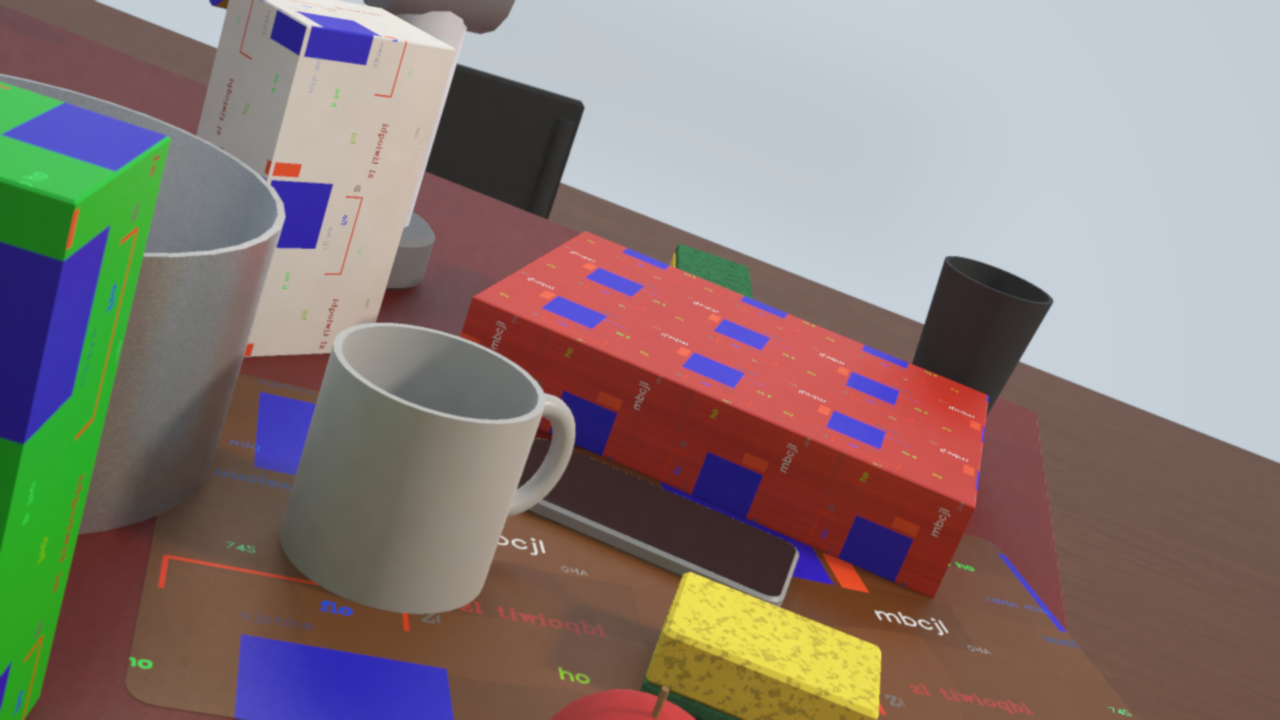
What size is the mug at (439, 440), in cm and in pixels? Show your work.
Physical size ≈ 11.9 cm
Endpoints: (391, 610), (468, 341)
Size in pixels = √((468 − 391)² + (610 − 341)²) = 280 px
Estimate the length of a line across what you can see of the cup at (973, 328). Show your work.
Physical size ≈ 6.6 cm
Endpoints: (930, 304), (1020, 356)
Size in pixels = √((1020 − 930)² + (356 − 304)²) = 104 px
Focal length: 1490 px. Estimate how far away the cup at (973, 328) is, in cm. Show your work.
Depth = focal length × physical size ÷ size in pixels = 1490 × 6.6 ÷ 104 = 94.6 cm
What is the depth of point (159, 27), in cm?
547.1
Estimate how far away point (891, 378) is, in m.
0.895
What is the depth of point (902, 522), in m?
0.752
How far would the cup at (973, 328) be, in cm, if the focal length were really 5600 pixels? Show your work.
Depth = focal length × physical size ÷ size in pixels = 5600 × 6.6 ÷ 104 = 355.4 cm
